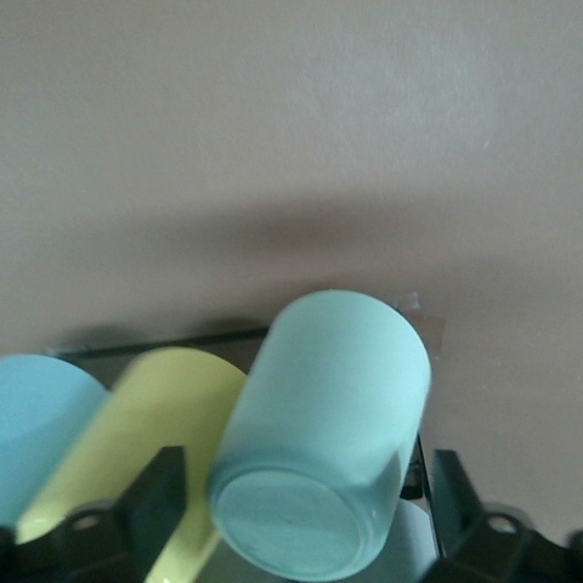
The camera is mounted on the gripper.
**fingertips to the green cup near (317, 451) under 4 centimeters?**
Yes.

